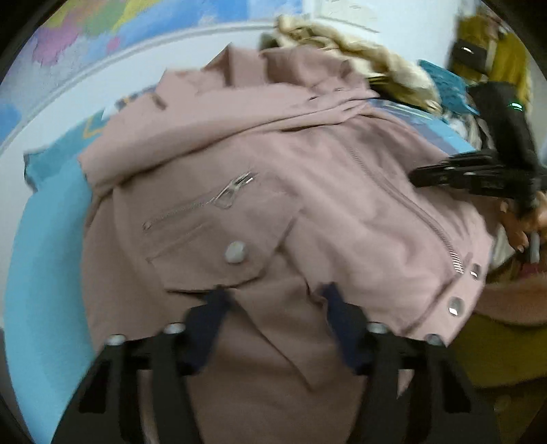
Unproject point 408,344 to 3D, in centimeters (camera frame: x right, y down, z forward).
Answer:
(5.6, 4.7, 6.4)

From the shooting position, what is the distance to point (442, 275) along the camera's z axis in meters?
0.114

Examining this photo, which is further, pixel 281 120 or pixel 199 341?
pixel 281 120

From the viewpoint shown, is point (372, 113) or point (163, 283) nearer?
point (163, 283)

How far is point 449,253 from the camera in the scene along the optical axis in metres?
0.120

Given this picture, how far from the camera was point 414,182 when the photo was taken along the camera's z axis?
0.165 m

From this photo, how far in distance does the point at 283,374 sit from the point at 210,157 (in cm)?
18.0

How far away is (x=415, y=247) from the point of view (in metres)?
0.126

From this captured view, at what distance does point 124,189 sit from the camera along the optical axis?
154mm

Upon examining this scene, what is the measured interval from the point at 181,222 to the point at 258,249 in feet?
0.195

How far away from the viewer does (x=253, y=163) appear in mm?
178

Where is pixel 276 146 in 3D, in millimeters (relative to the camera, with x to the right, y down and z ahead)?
(1, -83, 194)

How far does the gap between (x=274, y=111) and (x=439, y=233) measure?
0.212 metres

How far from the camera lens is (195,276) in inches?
4.54

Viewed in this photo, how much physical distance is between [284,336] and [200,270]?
0.203ft

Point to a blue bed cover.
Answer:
[47,238]

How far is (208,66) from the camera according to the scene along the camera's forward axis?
12.00 inches

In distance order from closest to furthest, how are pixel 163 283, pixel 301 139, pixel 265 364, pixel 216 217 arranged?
pixel 265 364 < pixel 163 283 < pixel 216 217 < pixel 301 139
